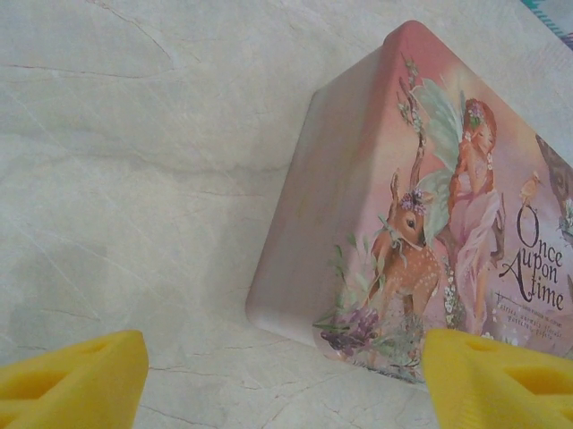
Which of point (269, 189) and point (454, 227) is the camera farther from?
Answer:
Point (269, 189)
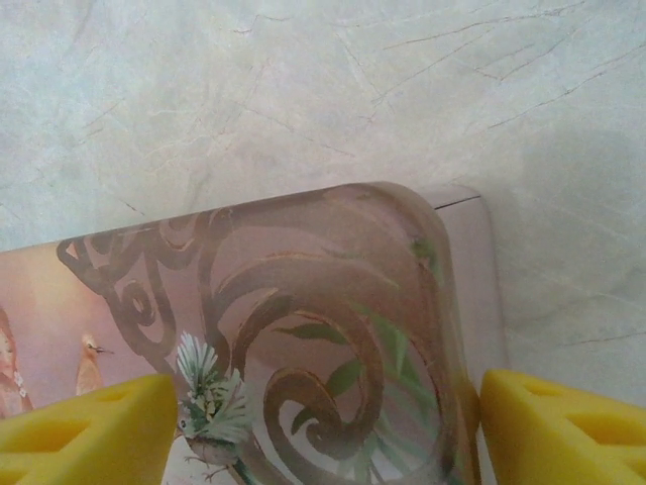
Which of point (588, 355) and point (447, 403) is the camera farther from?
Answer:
Point (588, 355)
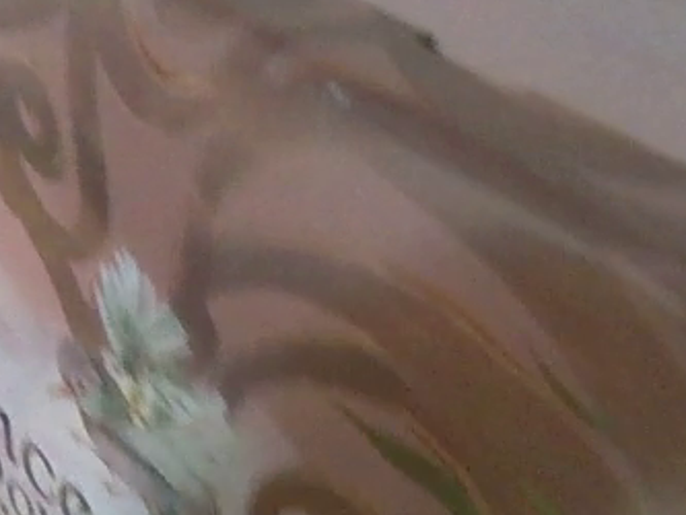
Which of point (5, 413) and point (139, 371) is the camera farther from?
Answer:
Point (5, 413)
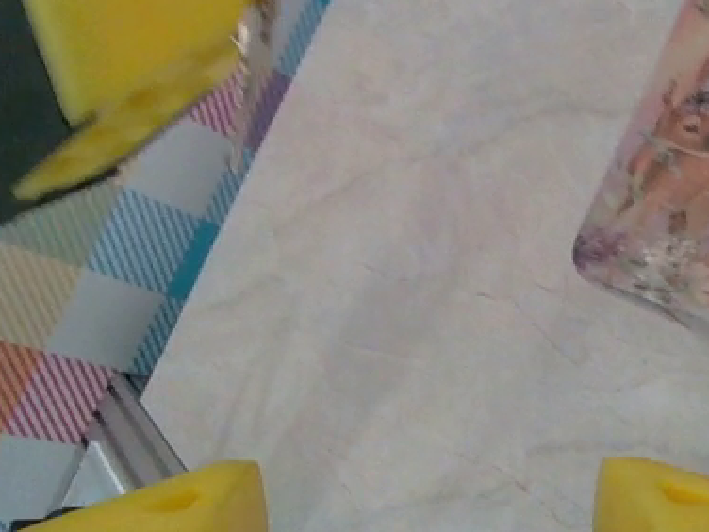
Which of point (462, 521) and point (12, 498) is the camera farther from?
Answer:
Point (12, 498)
